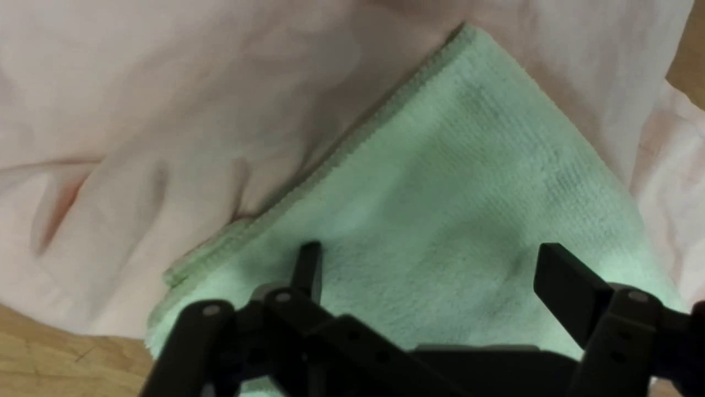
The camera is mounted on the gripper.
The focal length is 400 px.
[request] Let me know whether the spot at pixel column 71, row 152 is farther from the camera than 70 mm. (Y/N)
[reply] Y
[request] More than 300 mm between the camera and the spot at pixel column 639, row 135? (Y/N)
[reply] N
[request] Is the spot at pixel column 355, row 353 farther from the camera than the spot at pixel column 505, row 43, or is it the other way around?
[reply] spot at pixel column 505, row 43
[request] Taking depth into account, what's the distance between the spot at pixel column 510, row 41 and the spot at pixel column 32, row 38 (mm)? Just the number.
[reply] 171
